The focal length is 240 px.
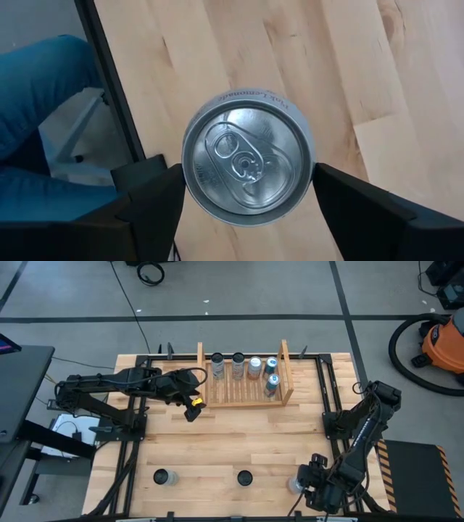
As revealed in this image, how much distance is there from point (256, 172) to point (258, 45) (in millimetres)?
143

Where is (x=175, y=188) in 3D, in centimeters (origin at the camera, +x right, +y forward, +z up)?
(-2.1, 9.0, -2.1)

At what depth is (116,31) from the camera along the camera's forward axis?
226 mm

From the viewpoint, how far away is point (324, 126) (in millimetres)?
204

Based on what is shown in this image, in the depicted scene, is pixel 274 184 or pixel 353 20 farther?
pixel 353 20

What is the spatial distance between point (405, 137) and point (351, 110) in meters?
0.049

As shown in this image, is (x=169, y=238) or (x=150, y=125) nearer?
(x=169, y=238)

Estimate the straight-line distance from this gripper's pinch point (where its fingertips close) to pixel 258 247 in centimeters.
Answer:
14.6

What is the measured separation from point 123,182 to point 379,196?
216 mm

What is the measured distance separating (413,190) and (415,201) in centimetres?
1.0

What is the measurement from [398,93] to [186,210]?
21.4 centimetres

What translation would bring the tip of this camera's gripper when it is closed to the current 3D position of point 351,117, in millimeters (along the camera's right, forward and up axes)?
(93, 91, 31)

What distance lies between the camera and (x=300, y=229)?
215 millimetres

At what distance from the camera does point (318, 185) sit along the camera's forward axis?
0.335ft

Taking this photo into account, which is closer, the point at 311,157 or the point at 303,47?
the point at 311,157

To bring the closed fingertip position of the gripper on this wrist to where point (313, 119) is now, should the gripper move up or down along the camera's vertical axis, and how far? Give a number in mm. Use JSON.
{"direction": "up", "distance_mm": 30}

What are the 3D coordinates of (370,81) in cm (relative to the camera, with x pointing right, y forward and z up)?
(11.7, 19.5, 4.2)

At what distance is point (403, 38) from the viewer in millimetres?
188

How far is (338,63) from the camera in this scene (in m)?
0.198

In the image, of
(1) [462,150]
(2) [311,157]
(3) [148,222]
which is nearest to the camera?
(3) [148,222]

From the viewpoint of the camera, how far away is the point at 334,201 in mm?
88

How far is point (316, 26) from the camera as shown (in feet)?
0.649

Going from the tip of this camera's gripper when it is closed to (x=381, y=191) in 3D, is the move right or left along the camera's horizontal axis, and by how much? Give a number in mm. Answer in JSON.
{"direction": "right", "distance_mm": 39}

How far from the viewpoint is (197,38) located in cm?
21.5

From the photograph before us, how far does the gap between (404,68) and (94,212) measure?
0.231 meters

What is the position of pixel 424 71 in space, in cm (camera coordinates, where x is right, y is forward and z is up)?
(15.7, 18.8, 4.9)

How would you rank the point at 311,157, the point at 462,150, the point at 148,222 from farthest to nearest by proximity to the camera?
the point at 462,150, the point at 311,157, the point at 148,222
